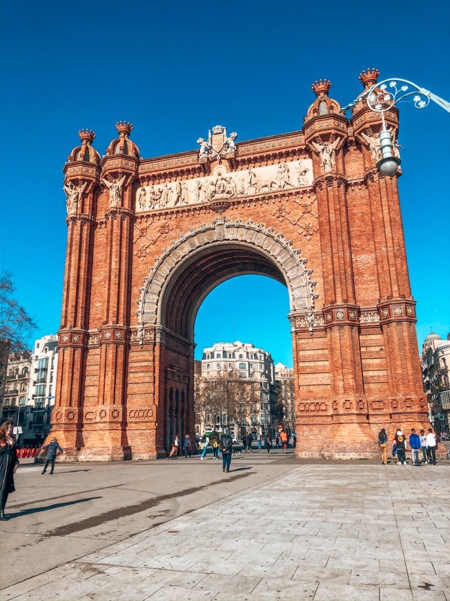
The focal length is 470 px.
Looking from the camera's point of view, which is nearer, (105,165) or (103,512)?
(103,512)

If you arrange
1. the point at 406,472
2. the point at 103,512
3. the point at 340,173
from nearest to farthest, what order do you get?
1. the point at 103,512
2. the point at 406,472
3. the point at 340,173

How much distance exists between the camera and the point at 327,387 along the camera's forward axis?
2448 centimetres

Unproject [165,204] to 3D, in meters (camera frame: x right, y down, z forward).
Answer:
(-3.84, -6.14, 30.44)

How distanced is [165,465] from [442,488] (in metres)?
13.7

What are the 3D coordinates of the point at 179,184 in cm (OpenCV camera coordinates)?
(-293, -748, 3066)

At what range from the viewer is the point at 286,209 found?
28109 millimetres

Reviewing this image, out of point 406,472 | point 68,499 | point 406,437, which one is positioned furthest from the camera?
point 406,437

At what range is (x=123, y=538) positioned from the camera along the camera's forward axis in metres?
7.62

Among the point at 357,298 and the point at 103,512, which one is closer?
the point at 103,512

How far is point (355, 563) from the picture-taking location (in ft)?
19.7

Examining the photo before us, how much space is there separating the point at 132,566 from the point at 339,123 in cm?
2636

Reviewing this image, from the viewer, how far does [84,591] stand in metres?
5.18

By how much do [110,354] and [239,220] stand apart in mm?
11059

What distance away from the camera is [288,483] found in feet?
46.5

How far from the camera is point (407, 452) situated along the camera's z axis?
2245 centimetres

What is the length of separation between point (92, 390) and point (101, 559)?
22.9 m

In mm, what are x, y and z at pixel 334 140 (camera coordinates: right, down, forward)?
(6268, -9155, 27141)

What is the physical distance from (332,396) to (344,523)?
52.6 feet

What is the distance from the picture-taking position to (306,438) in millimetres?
24094

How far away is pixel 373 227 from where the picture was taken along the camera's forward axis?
26.1 meters

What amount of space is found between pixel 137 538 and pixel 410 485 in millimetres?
9150

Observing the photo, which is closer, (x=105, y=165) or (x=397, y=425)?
(x=397, y=425)
